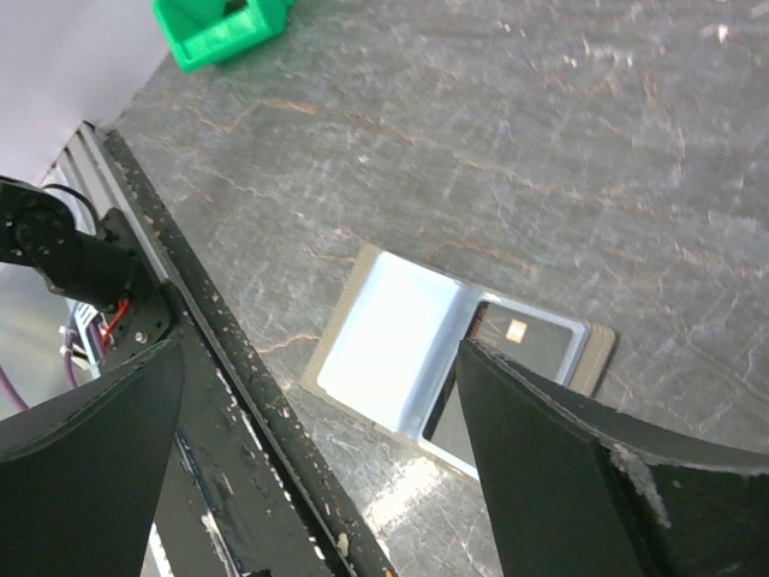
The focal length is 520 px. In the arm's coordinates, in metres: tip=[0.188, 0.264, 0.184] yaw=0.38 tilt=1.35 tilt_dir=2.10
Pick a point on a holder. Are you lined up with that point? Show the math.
Holder: at (395, 335)
Spot straight below the gripper: (498, 428)
Gap right in the image ~ -0.048 m
Gap up in the image ~ 0.057 m
Image right, in the arm's axes = (cos(yaw), sin(yaw)) = (cos(0.38), sin(0.38)) = (0.929, 0.371)
Image up, in the arm's axes = (-sin(yaw), cos(yaw)) = (-0.371, 0.929)
Move = gap right * image right + gap up * image up = -0.048 * (0.929, 0.371) + 0.057 * (-0.371, 0.929) = (-0.066, 0.035) m
New position = tip + move = (0.188, 0.264) + (-0.066, 0.035) = (0.122, 0.299) m
Length of the move = sqrt((-0.066)**2 + 0.035**2) = 0.075 m
Lined up (within 0.02 m)? 0.075 >= 0.02, so no
